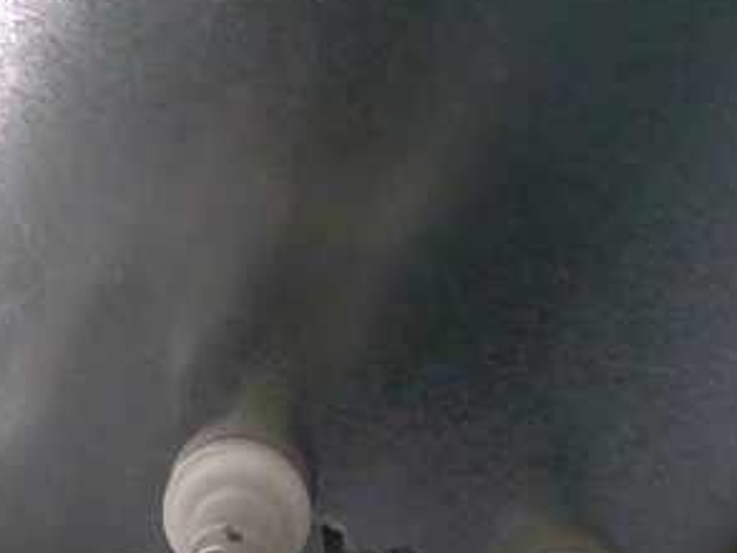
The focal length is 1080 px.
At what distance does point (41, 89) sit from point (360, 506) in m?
0.06

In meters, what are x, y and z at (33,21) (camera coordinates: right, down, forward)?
(-0.036, -0.027, 0.110)

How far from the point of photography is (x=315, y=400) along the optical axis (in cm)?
12.0

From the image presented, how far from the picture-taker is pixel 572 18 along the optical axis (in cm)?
11.4

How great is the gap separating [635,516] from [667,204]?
3.5 centimetres

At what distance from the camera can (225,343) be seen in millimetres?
118

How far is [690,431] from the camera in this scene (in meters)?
0.12

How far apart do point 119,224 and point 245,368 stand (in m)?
0.02

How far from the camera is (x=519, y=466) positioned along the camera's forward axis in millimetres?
123

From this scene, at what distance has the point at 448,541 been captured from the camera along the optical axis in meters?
0.12

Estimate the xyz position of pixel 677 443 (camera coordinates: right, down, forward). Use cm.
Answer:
(3.3, 1.8, 12.4)

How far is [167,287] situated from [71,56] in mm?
27

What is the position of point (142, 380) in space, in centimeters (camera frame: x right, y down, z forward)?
(-2.5, 1.1, 11.8)

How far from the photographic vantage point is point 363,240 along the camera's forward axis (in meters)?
0.12

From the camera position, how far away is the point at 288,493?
0.11 m

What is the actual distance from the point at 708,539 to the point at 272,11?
0.08 m

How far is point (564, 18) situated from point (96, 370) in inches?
2.47

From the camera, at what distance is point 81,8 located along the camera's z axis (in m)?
0.11
